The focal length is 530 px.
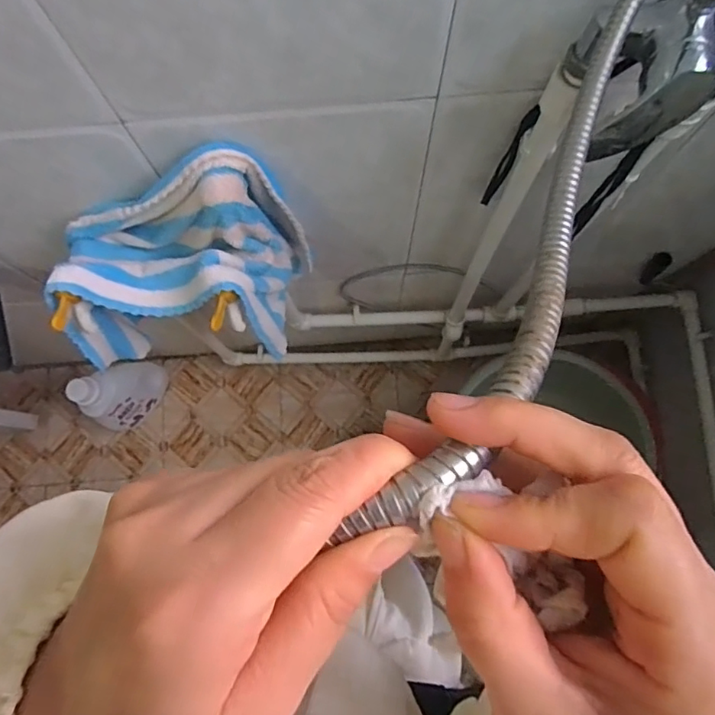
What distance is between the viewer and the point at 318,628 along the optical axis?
0.13 meters

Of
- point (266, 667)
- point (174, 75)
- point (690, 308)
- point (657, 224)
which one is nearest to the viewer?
point (266, 667)

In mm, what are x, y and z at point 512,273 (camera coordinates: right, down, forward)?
(258, -139, 874)

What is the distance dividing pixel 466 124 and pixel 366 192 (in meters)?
0.16

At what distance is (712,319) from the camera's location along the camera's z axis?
98.8 centimetres

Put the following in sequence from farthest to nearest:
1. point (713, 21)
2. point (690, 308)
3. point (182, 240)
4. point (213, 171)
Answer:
point (690, 308) > point (182, 240) > point (213, 171) > point (713, 21)

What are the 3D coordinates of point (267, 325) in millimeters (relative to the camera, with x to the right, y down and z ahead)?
(-118, -43, 694)

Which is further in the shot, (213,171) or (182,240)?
(182,240)

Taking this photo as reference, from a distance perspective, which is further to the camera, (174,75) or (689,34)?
(174,75)

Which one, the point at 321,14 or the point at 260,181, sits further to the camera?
the point at 260,181

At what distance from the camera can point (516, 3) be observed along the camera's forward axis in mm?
400

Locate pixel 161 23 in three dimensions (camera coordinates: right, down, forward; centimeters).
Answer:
(-14.7, -25.0, 39.3)

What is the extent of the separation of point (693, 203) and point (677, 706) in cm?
79.1

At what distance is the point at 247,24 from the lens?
0.40m

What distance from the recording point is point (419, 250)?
2.683ft

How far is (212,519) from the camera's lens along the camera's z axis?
125 mm

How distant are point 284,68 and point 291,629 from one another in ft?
1.45

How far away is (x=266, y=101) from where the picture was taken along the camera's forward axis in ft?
1.56

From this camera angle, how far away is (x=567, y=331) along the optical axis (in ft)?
4.20

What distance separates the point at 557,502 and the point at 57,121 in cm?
53.8

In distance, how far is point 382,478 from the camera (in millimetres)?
139

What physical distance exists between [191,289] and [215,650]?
20.05 inches

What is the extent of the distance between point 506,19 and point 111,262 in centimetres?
47.9
